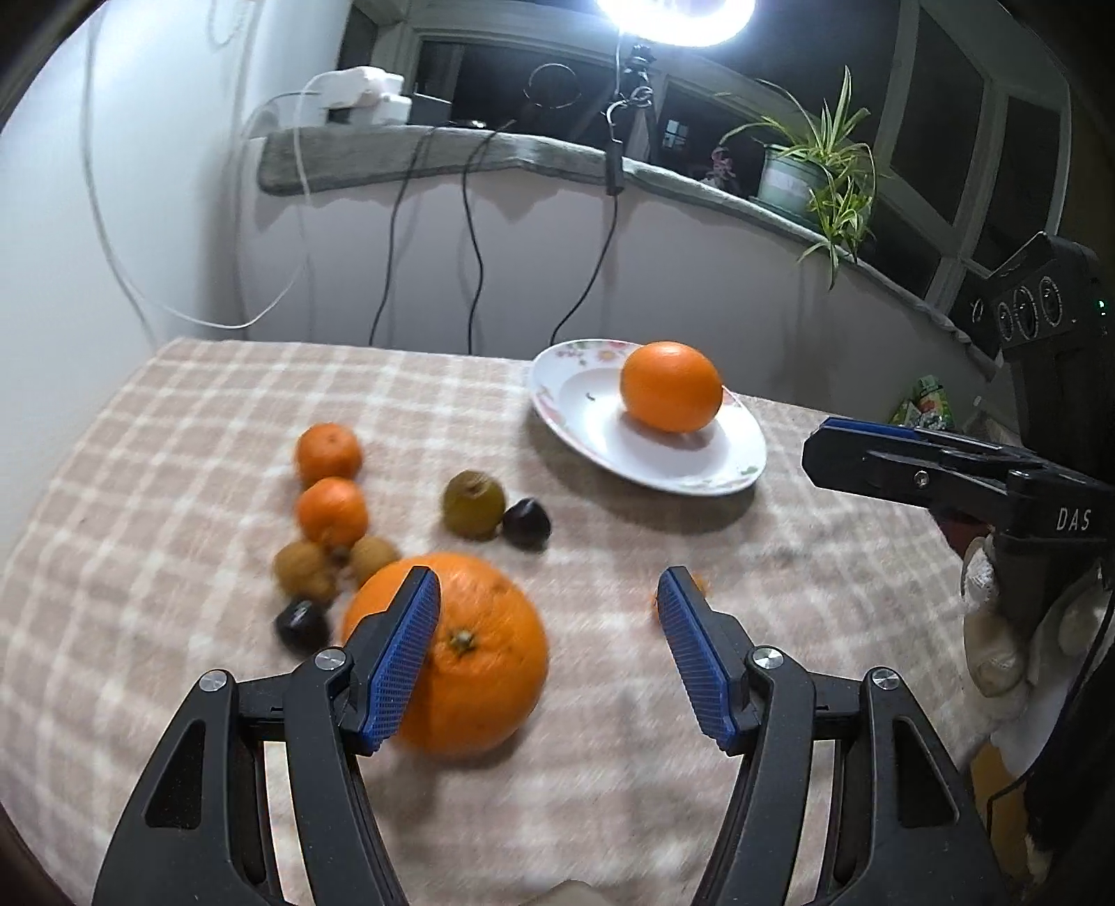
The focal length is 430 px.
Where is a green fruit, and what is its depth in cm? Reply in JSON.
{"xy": [474, 501], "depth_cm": 20.5}
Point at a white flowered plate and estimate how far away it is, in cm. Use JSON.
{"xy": [575, 378], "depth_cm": 32.4}
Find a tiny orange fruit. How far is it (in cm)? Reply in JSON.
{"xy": [331, 511], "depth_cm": 17.6}
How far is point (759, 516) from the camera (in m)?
0.28
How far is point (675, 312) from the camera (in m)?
0.53
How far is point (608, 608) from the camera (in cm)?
20.1
